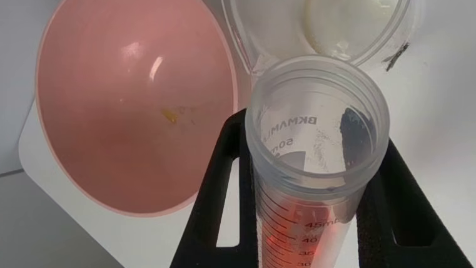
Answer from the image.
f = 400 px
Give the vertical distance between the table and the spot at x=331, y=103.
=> 16.1 cm
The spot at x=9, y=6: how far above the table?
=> 5.4 cm
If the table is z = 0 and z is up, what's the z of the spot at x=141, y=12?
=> 3.5 cm
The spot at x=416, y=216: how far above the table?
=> 18.4 cm
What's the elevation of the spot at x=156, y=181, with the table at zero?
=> 4.2 cm
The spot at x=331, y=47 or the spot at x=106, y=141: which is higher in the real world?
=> the spot at x=106, y=141
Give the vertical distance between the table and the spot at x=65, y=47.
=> 6.2 cm
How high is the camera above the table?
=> 27.3 cm
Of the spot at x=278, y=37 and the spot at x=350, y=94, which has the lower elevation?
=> the spot at x=278, y=37
